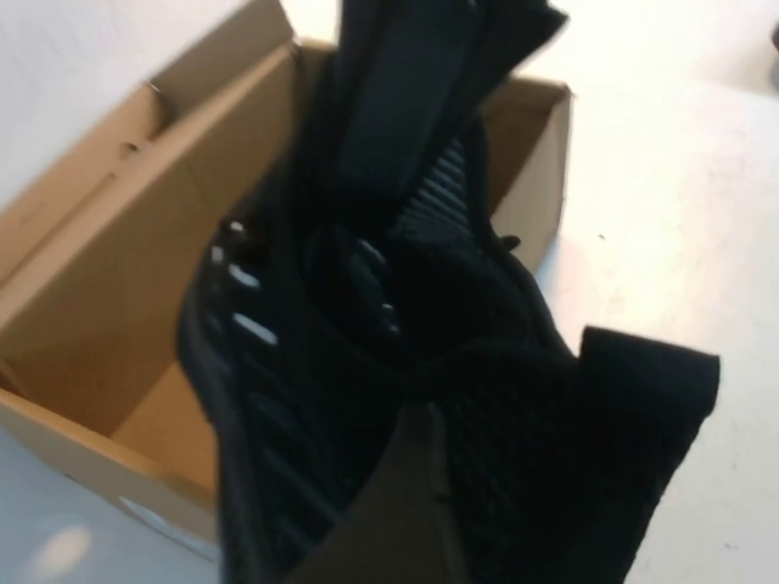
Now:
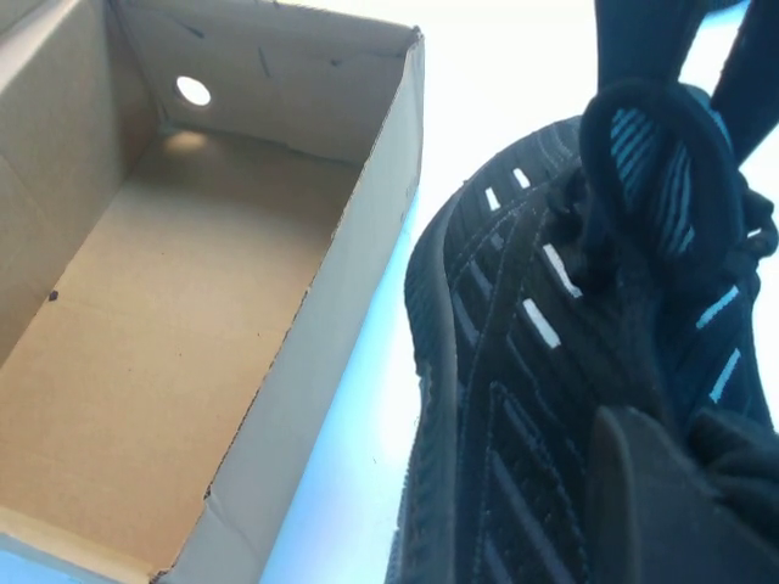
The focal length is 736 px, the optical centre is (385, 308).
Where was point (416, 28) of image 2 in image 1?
[566, 88]
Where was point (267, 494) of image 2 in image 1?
hidden
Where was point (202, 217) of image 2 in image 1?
hidden
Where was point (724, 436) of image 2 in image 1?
on the gripper
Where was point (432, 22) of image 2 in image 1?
[586, 92]
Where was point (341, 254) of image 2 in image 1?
hidden
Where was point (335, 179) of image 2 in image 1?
hidden
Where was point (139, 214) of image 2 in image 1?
hidden
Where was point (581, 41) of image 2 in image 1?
[736, 112]
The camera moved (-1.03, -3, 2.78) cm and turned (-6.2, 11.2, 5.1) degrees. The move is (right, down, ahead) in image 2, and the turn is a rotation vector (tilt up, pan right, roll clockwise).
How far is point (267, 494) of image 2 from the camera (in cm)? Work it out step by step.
In image 1: hidden, so can't triangulate
Depth by eye ≈ 35.5 cm
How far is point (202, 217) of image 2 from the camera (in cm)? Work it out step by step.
In image 1: hidden, so can't triangulate
Depth by eye ≈ 51.0 cm
